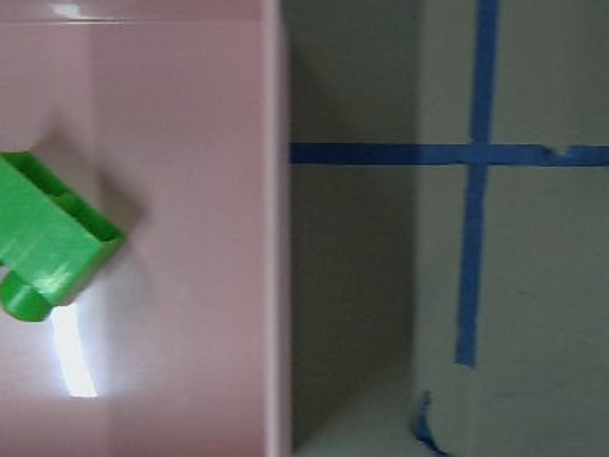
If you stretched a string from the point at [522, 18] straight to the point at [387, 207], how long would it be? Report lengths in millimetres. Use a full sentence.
The point at [522, 18] and the point at [387, 207] are 106 mm apart.
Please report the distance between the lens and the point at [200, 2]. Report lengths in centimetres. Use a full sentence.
The z-distance from the camera to the point at [200, 2] is 32.5 cm.
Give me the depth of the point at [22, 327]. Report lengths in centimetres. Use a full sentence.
The camera sees the point at [22, 327] at a depth of 38.2 cm.
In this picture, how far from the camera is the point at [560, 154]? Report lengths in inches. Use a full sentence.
The range from the camera to the point at [560, 154] is 13.6 in.
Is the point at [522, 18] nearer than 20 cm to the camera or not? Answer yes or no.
no
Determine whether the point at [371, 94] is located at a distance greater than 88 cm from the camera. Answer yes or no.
no
